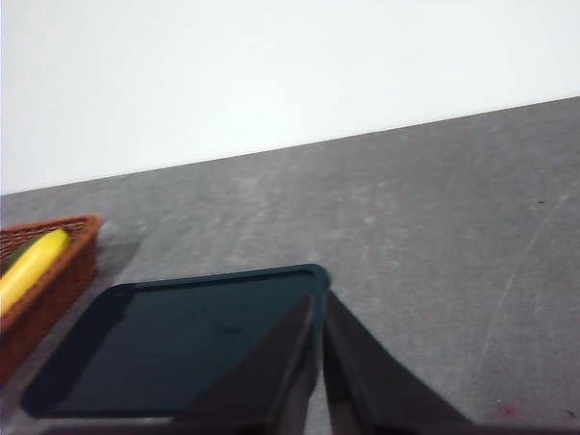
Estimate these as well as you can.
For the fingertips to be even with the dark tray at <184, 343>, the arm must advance 23 centimetres.
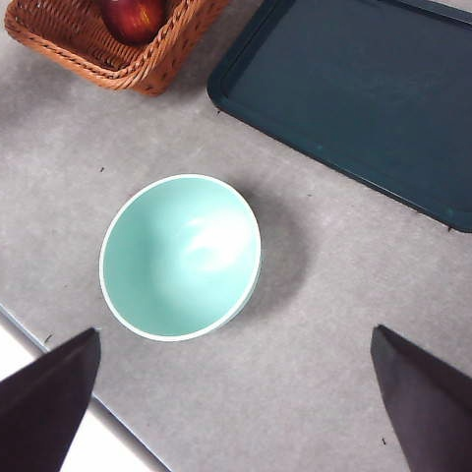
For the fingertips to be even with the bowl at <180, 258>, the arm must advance 23 centimetres.
